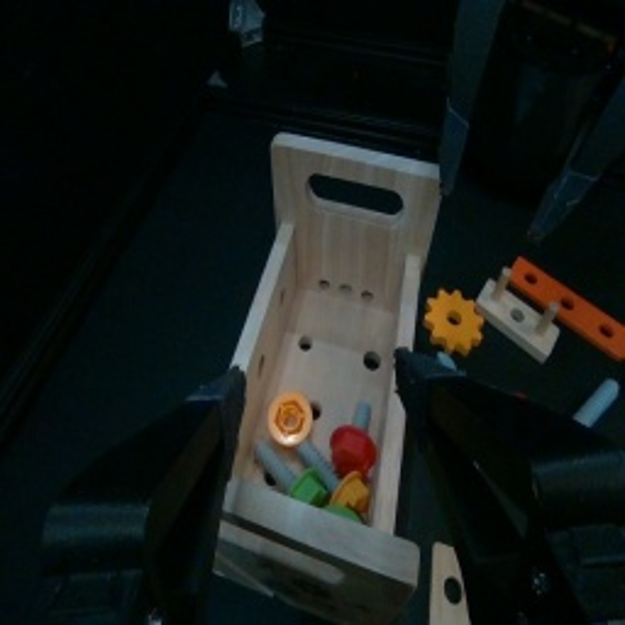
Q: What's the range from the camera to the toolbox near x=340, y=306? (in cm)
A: Roughly 37.8 cm.
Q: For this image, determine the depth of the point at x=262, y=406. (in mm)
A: Roughly 327 mm.
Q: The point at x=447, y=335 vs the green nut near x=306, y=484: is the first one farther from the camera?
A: Yes.
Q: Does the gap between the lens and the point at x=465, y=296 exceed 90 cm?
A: No.
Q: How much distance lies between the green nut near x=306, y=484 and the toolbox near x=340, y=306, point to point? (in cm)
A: Roughly 14.9 cm.
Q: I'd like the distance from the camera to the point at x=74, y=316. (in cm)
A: Roughly 37.0 cm.
